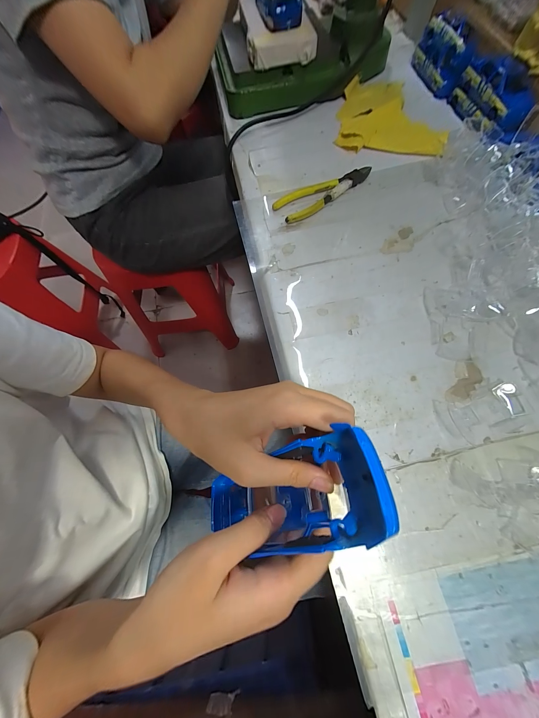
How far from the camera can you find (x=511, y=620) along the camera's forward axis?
0.641 ft

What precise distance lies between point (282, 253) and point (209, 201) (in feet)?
1.027

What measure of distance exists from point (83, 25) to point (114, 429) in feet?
1.573

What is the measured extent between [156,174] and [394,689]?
0.805m

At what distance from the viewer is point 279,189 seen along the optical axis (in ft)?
1.239

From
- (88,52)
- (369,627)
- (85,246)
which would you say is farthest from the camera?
(85,246)

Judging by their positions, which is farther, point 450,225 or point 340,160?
point 340,160

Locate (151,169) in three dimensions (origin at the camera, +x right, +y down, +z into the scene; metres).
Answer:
(-0.247, -0.396, 0.523)

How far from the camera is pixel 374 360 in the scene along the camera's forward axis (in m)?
0.278

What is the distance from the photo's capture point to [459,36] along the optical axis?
41.0 cm

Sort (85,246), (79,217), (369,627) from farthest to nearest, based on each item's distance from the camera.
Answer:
(85,246) > (79,217) > (369,627)

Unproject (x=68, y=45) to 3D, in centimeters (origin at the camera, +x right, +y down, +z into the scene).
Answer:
(-23.3, -36.2, 28.9)

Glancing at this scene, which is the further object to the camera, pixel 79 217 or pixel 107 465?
pixel 79 217

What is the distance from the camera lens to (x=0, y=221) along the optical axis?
72.0 cm

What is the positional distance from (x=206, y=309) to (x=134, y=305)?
0.761 ft

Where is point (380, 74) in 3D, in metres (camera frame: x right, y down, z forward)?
(0.215, -0.555, 0.487)

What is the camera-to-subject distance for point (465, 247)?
0.325 metres

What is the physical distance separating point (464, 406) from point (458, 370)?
3.9 centimetres

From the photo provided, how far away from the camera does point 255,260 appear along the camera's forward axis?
1.096 feet

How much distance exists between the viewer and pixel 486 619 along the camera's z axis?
196 mm

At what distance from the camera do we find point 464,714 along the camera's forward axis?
179 millimetres

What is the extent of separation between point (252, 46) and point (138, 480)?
69.9 centimetres

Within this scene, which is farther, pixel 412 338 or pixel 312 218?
pixel 312 218
